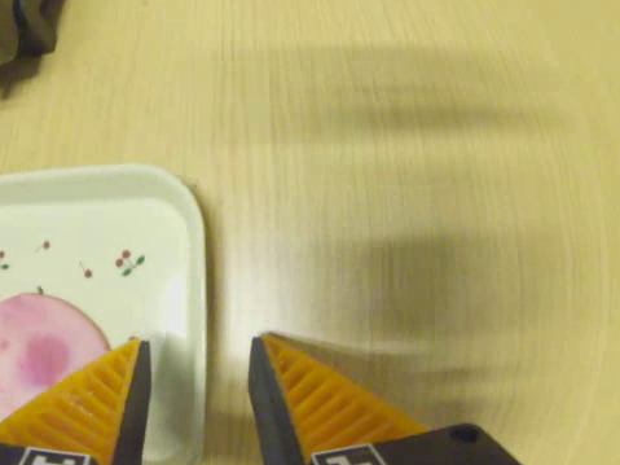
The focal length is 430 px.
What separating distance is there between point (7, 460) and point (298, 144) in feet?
0.51

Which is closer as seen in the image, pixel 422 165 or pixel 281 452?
pixel 281 452

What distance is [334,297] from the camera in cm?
15.2

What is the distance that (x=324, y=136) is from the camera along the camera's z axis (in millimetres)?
165

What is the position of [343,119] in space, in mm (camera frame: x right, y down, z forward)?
(15, -52, 166)

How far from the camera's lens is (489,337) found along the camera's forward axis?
0.483ft

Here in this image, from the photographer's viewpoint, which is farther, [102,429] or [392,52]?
[392,52]

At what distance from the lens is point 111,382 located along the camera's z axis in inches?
4.29

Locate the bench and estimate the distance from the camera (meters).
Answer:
(395,136), 0.164 meters

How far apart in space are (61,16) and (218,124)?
0.15 meters

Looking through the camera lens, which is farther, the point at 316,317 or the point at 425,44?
the point at 425,44

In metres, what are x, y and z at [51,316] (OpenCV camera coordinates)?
(-0.107, 0.045, 0.150)

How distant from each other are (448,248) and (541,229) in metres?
0.04

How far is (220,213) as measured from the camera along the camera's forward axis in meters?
0.16

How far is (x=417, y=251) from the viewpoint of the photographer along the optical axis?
15.5 cm

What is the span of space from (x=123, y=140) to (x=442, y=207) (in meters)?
0.14

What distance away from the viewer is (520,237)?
154mm

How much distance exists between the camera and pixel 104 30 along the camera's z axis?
18.3 cm
